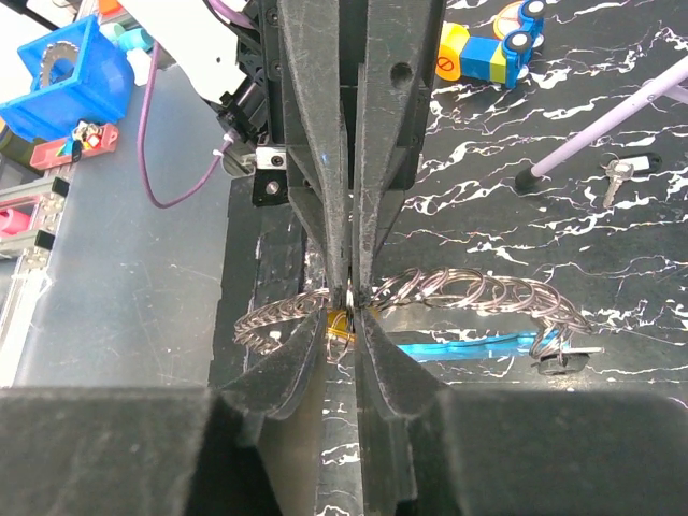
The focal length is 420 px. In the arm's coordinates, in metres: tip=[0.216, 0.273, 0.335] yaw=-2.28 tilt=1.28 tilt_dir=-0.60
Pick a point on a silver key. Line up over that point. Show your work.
Silver key: at (619, 171)
Going straight down, the gripper lands at: (450, 396)
Offset right in the image ~ 0.196 m
Offset up in the image ~ 0.218 m
Image right, in the arm's axes = (cos(yaw), sin(yaw)) = (cos(-2.28), sin(-2.28)) = (-0.651, -0.759)
Image up, in the arm's axes = (-sin(yaw), cos(yaw)) = (0.759, -0.651)
Move = offset right * image right + offset up * image up = 0.196 * (-0.651, -0.759) + 0.218 * (0.759, -0.651) = (0.038, -0.291) m
Target = tip + move = (0.216, 0.273) + (0.038, -0.291) = (0.254, -0.018) m
Distance to move = sqrt(0.038**2 + (-0.291)**2) = 0.293 m
Already lined up (within 0.02 m)? 0.293 >= 0.02, so no
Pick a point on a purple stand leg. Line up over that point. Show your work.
Purple stand leg: at (531, 176)
Going straight down, the gripper lands at: (450, 396)
Offset right in the image ~ 0.109 m
Offset up in the image ~ 0.219 m
Image right, in the arm's axes = (cos(yaw), sin(yaw)) = (cos(-2.28), sin(-2.28)) = (-0.651, -0.759)
Image up, in the arm's axes = (-sin(yaw), cos(yaw)) = (0.759, -0.651)
Move = offset right * image right + offset up * image up = 0.109 * (-0.651, -0.759) + 0.219 * (0.759, -0.651) = (0.095, -0.225) m
Target = tip + move = (0.216, 0.273) + (0.095, -0.225) = (0.311, 0.048) m
Distance to move = sqrt(0.095**2 + (-0.225)**2) = 0.244 m
Already lined up (within 0.02 m)? 0.244 >= 0.02, so no
